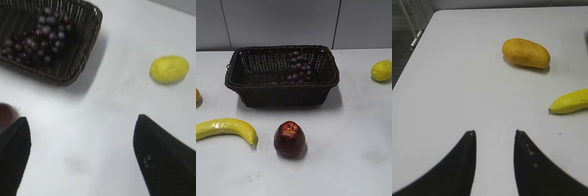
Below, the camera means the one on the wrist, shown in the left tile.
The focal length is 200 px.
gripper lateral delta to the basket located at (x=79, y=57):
Left by 0.1 centimetres.
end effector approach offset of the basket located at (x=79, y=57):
30.4 centimetres.
